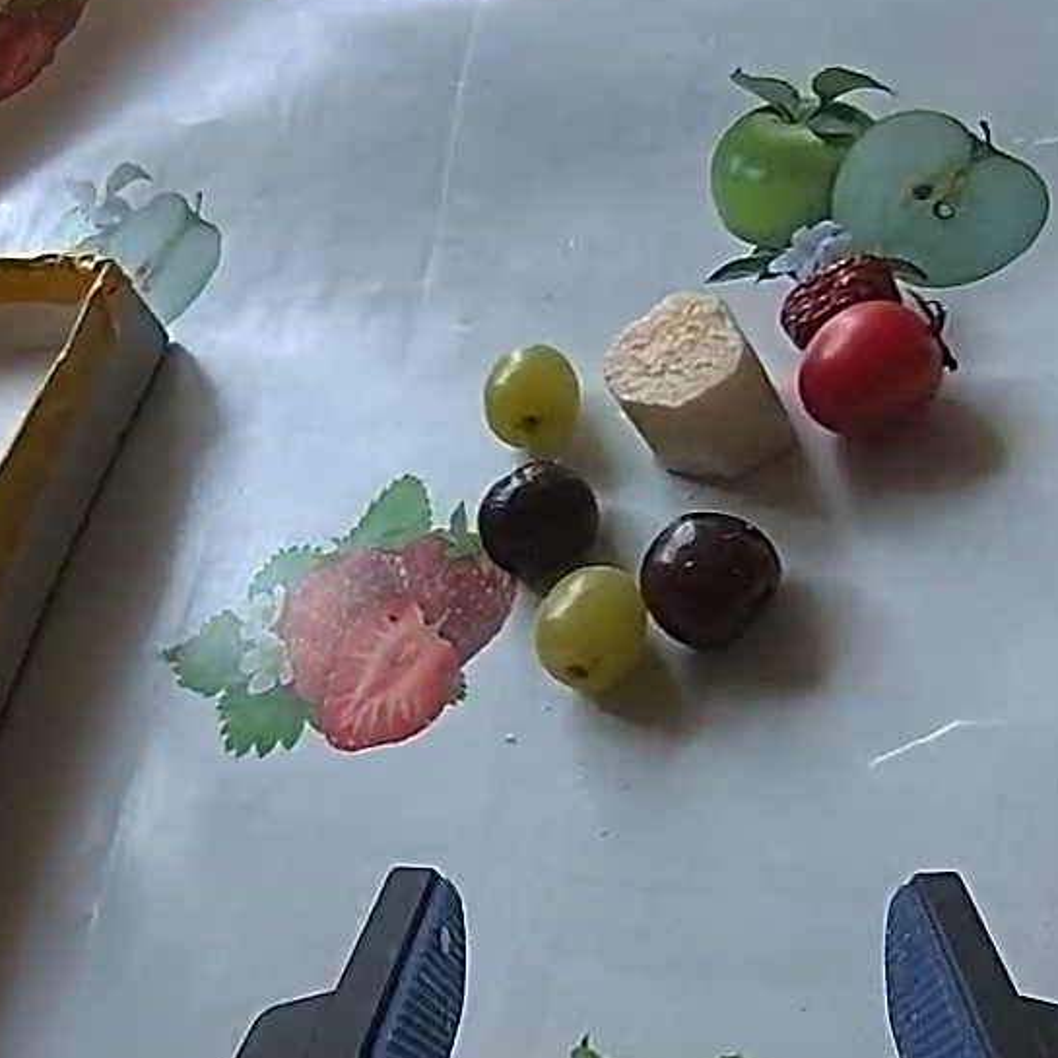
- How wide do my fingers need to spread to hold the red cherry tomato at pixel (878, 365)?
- 3.4 cm
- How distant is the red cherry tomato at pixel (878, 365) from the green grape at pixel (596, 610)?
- 8.2 cm
